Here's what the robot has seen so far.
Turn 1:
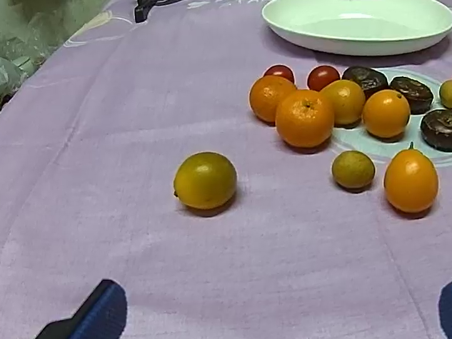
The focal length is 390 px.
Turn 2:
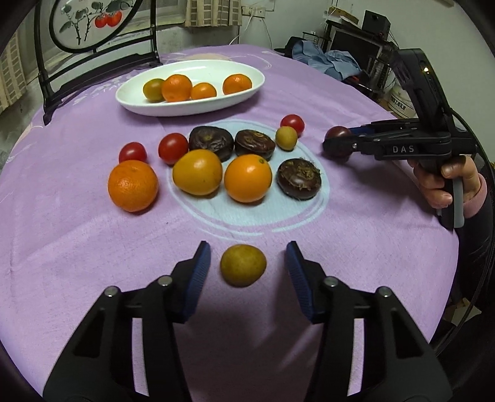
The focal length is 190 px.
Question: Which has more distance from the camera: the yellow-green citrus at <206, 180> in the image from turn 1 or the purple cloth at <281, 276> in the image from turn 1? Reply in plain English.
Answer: It would be the yellow-green citrus.

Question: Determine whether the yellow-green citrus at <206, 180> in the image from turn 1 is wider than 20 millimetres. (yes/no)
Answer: Yes

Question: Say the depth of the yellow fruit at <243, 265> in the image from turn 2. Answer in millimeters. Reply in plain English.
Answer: About 104 millimetres from the camera.

